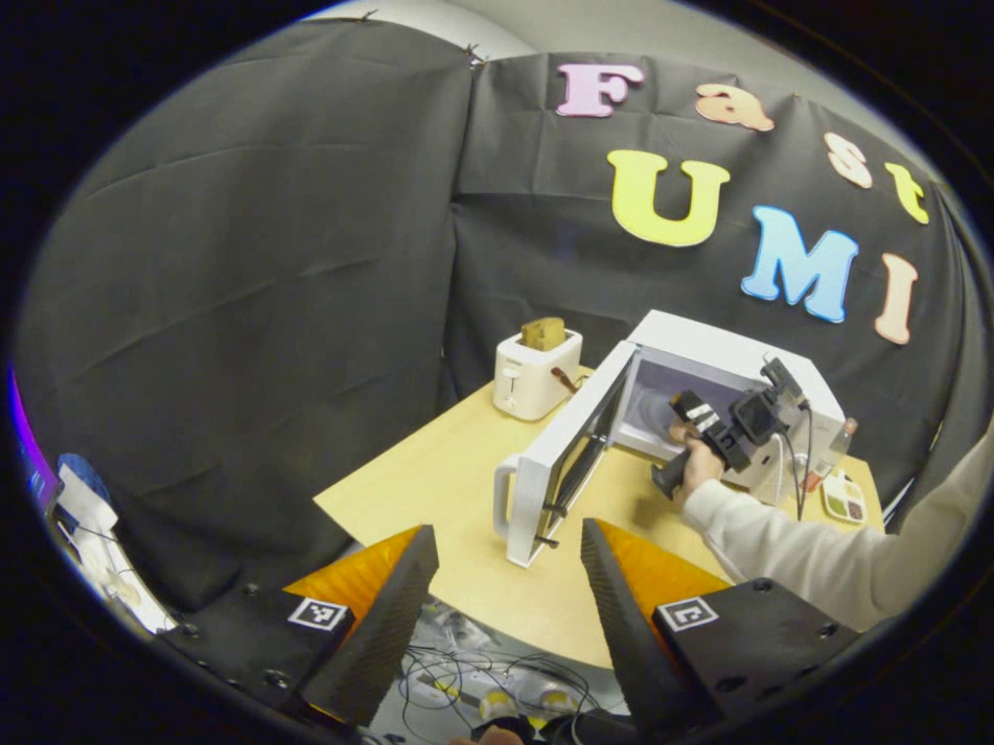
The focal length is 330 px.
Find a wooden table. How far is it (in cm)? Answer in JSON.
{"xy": [458, 502], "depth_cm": 52.1}
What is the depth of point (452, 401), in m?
1.261
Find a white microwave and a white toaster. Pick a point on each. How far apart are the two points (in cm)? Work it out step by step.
White microwave: pixel (730, 361), depth ≈ 51.7 cm
White toaster: pixel (535, 373), depth ≈ 67.3 cm
Offset in the image plane ≈ 35.4 cm
Depth offset = 67.3 - 51.7 = 15.6 cm
Straight-line distance = sqrt(offset in the image plane^2 + depth offset^2) = sqrt(35.4^2 + 15.6^2) = 38.7 cm
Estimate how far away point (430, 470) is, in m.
0.582
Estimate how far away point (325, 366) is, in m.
0.774
